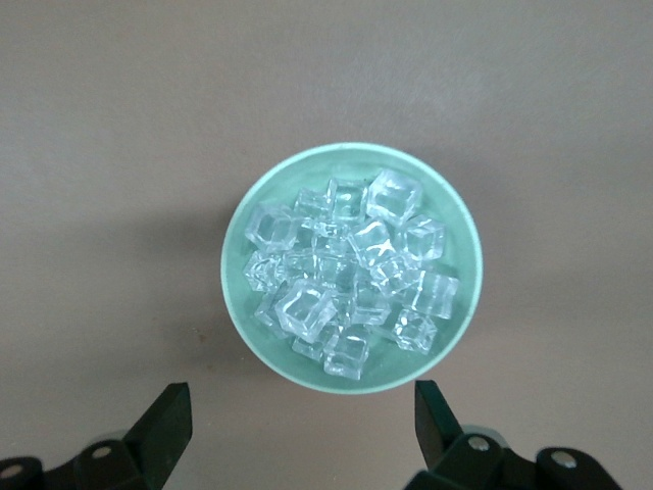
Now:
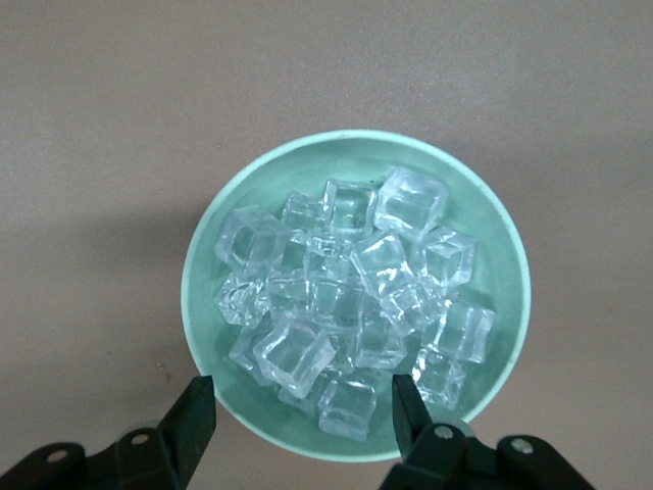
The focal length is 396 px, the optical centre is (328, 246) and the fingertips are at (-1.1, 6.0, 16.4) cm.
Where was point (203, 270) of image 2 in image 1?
[236, 248]
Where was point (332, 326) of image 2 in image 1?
[334, 291]
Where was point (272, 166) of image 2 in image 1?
[289, 170]
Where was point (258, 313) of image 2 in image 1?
[277, 282]
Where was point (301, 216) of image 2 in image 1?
[310, 207]
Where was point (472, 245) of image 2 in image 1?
[442, 228]
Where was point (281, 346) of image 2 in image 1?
[295, 304]
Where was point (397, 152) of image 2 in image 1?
[383, 158]
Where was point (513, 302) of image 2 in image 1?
[470, 271]
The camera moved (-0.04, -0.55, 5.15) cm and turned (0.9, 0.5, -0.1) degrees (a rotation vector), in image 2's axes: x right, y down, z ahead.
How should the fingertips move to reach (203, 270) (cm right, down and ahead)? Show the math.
Match in image 1: (236, 248)
Lens distortion: small
Corrected for the turn = (236, 248) rotated by (-0.9, -0.5, 0.1) degrees = (232, 254)
Parallax in x = 232 - 203 = 29 px
Pixels from centre = 232 - 328 = -96 px
Depth = (focal length * move right - pixels from centre * move ahead) / parallax = (396 * (-0.04) - (-96) * 5.15) / 29 = (-15.84 - (-494.4)) / 29 = 478.56 / 29 = 16.5 cm
Right of the camera = (x - centre x) * depth / focal length = (203 - 328) * 16.5 / 396 = -5.2 cm
Down from the camera = (y - centre y) * depth / focal length = (270 - 246) * 16.5 / 396 = 1.0 cm
From the fingertips = (right, down, depth) - fingertips = (-5.2, 1.0, 16.5) - (-1.1, 6.0, 16.4) = (-4.1, -5.0, 0.1) cm
Is that point where the fingertips would close? no
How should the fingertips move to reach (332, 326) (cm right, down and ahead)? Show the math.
Match in image 1: (334, 291)
Lens distortion: small
Corrected for the turn = (334, 291) rotated by (-0.9, -0.5, 0.1) degrees = (330, 297)
Parallax in y = 297 - 326 = -29 px
Pixels from centre = 297 - 246 = 51 px
Depth = (focal length * move down - pixels from centre * move ahead) / parallax = (396 * (-0.55) - 51 * 5.15) / (-29) = (-217.8 - 262.65) / (-29) = -480.45 / (-29) = 16.6 cm
Right of the camera = (x - centre x) * depth / focal length = (332 - 328) * 16.6 / 396 = 0.2 cm
Down from the camera = (y - centre y) * depth / focal length = (326 - 246) * 16.6 / 396 = 3.4 cm
From the fingertips = (right, down, depth) - fingertips = (0.2, 3.4, 16.6) - (-1.1, 6.0, 16.4) = (1.3, -2.6, 0.2) cm
Is that point where the fingertips would close? no
